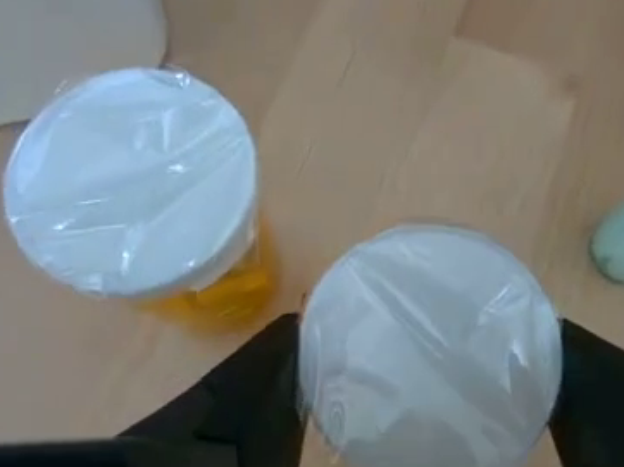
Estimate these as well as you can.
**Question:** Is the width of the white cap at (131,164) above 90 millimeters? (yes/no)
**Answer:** no

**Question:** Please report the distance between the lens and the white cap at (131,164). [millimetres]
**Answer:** 102 millimeters

